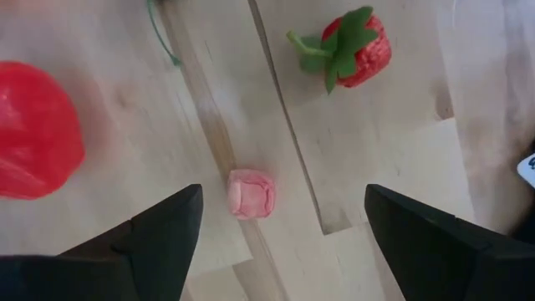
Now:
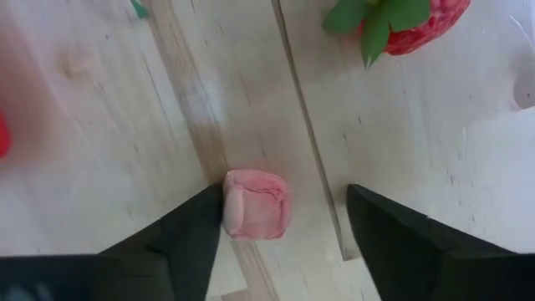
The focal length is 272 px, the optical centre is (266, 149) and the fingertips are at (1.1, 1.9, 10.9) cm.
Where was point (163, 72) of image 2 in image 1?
[189, 100]
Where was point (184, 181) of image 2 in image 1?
[204, 176]
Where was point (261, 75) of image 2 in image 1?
[258, 102]
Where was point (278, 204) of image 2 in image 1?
[265, 192]
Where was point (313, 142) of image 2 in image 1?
[296, 147]
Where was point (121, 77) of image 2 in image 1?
[160, 104]
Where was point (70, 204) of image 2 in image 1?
[122, 195]
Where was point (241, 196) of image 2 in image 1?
[239, 187]
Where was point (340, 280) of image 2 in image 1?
[321, 249]
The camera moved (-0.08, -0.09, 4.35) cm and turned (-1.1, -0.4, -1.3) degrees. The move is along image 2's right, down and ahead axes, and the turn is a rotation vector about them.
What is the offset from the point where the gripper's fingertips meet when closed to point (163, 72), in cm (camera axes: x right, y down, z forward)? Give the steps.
Match in image 1: (189, 100)
Lens distortion: small
Corrected for the turn = (189, 100) rotated by (1.1, 0.4, 1.3) degrees = (192, 93)
Shift in x = 192 − 163 = 29 px
Pixels from centre = 192 − 266 = -74 px
Depth = (focal length × move right − pixels from centre × move ahead) ÷ shift = (272 × (-0.08) − (-74) × 4.35) ÷ 29 = (-21.76 − (-321.9)) ÷ 29 = 300.14 ÷ 29 = 10.3 cm
Right of the camera = (x − centre x) × depth ÷ focal length = (163 − 266) × 10.3 ÷ 272 = -3.9 cm
Down from the camera = (y − centre y) × depth ÷ focal length = (72 − 149) × 10.3 ÷ 272 = -2.9 cm
From the fingertips = (right, down, depth) − fingertips = (-3.9, -2.9, 10.3) − (1.1, 1.9, 10.9) = (-5.0, -4.8, -0.6) cm
Between the fingers? no
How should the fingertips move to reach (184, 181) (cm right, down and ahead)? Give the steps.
Match in image 1: (204, 176)
Lens distortion: small
Corrected for the turn = (204, 176) rotated by (1.1, 0.4, 1.3) degrees = (206, 169)
Shift in x = 206 − 184 = 22 px
Pixels from centre = 206 − 266 = -60 px
Depth = (focal length × move right − pixels from centre × move ahead) ÷ shift = (272 × (-0.08) − (-60) × 4.35) ÷ 22 = (-21.76 − (-261)) ÷ 22 = 239.24 ÷ 22 = 10.9 cm
Right of the camera = (x − centre x) × depth ÷ focal length = (184 − 266) × 10.9 ÷ 272 = -3.3 cm
Down from the camera = (y − centre y) × depth ÷ focal length = (181 − 149) × 10.9 ÷ 272 = 1.3 cm
From the fingertips = (right, down, depth) − fingertips = (-3.3, 1.3, 10.9) − (1.1, 1.9, 10.9) = (-4.4, -0.6, 0.0) cm
Between the fingers? maybe
